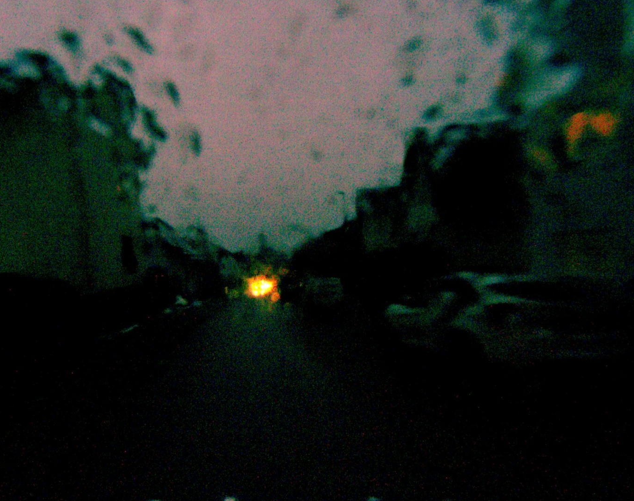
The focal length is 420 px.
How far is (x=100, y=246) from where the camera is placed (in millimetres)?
13651

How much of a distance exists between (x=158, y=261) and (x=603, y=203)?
3404 cm

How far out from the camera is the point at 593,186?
32.7ft

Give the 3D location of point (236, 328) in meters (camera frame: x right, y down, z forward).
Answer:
(-3.07, 2.85, 15.05)

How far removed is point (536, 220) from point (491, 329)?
6.77 metres

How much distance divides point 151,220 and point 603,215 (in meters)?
38.4

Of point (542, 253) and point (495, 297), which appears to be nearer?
point (495, 297)

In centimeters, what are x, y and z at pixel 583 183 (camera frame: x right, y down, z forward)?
(526, -130, 1020)

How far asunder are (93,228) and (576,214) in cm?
1313

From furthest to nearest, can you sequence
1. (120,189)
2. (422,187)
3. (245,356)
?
(422,187)
(120,189)
(245,356)

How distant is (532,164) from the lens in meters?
11.7

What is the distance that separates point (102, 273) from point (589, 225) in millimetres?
13529

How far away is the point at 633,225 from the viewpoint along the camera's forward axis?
9.07 meters

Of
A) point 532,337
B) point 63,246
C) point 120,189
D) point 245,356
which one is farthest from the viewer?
point 120,189

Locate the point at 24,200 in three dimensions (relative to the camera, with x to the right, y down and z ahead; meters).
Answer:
(-7.18, -1.26, 9.26)

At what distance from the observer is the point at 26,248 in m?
9.25

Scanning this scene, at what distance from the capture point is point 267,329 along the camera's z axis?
15.2m

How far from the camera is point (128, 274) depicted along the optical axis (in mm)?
16564

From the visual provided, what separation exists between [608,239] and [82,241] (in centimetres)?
1319

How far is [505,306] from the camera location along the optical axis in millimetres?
5734

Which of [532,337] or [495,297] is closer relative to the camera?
[532,337]

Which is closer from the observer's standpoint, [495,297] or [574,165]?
[495,297]

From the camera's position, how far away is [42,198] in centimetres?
999
